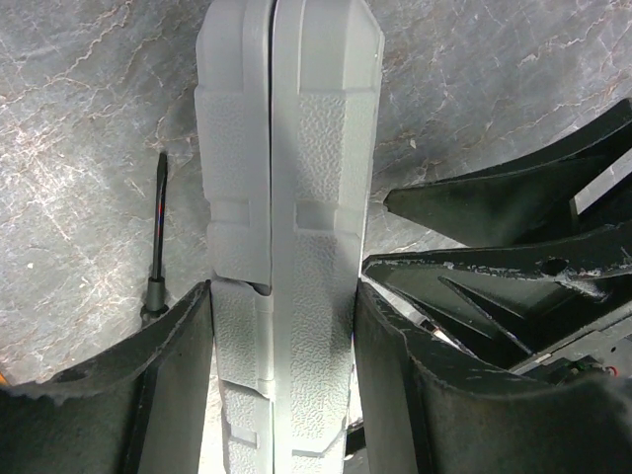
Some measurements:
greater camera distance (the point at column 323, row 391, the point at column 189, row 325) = point at column 323, row 391
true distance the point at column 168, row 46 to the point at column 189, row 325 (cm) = 14
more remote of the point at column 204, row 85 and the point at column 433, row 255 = point at column 433, row 255
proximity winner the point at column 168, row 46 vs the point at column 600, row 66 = point at column 168, row 46
